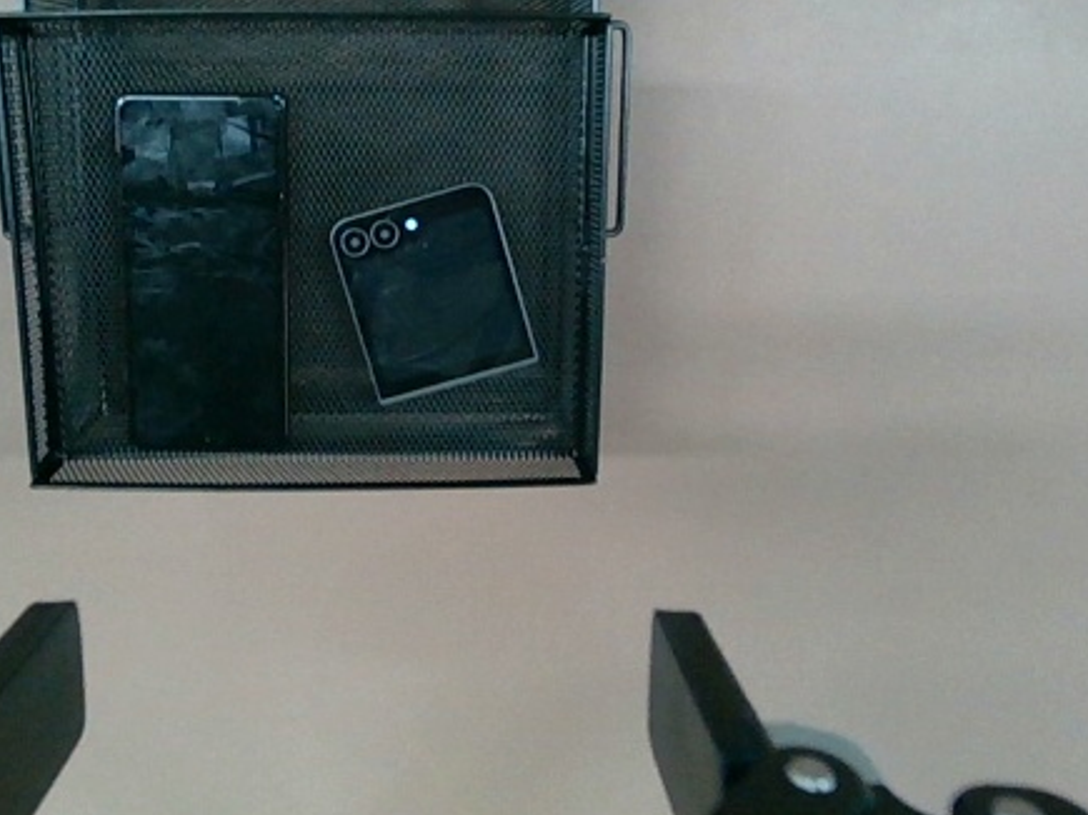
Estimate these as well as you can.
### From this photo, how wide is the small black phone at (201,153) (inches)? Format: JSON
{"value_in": 2.7}

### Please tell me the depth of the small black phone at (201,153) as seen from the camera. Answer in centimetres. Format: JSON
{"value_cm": 40.8}

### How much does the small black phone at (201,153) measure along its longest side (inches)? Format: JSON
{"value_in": 6.0}

